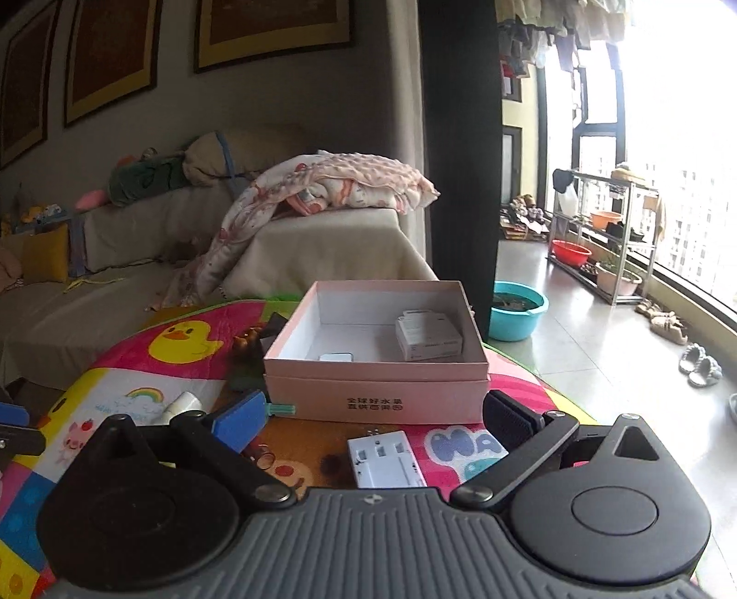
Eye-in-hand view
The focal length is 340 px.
Along the camera's viewing axis, the spot at pixel (231,333) is 47.4 cm out.
The spot at pixel (566,435) is at a depth of 7.4 cm.
Of the spot at pixel (229,314) and the spot at pixel (456,265), the more remote from the camera is the spot at pixel (456,265).
Relative to the camera, the spot at pixel (160,320) sits at a depth of 52.7 cm.
Of the spot at pixel (409,405) and the spot at pixel (463,216), the one sitting further away is the spot at pixel (463,216).
The straight-line distance between the spot at pixel (409,405) and the spot at pixel (463,216) is 88.2 cm.
The straight-line distance between the spot at pixel (566,435) and the spot at pixel (456,265) is 108.9 cm.
